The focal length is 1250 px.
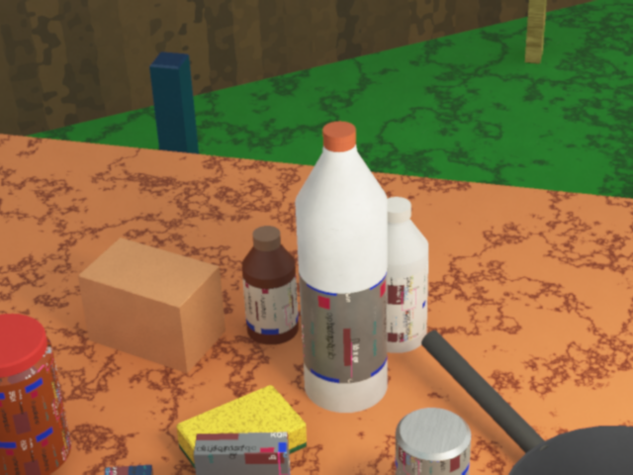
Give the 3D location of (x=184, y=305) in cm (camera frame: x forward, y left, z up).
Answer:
(130.6, 13.8, -7.1)

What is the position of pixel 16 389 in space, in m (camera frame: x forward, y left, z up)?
(1.150, 0.278, -0.140)

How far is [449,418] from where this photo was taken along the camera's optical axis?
3.619ft

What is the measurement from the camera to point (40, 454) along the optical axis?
3.947ft

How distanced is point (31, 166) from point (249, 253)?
0.506m

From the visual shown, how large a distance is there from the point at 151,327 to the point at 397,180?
1.516 ft

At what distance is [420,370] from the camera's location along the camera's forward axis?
134.2 centimetres

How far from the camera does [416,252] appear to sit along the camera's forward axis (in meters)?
1.305

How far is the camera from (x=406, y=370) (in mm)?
1343

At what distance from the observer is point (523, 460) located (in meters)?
1.165

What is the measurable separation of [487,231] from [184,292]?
0.429 m

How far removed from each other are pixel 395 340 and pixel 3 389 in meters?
0.430

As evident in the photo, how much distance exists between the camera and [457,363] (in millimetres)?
1249

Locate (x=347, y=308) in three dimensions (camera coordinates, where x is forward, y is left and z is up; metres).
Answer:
(1.214, -0.030, -0.069)

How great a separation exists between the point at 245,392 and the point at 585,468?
359mm

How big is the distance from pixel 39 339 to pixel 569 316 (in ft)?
1.959

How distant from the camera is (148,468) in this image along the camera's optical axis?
3.872 ft

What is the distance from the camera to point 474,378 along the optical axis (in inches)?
48.63
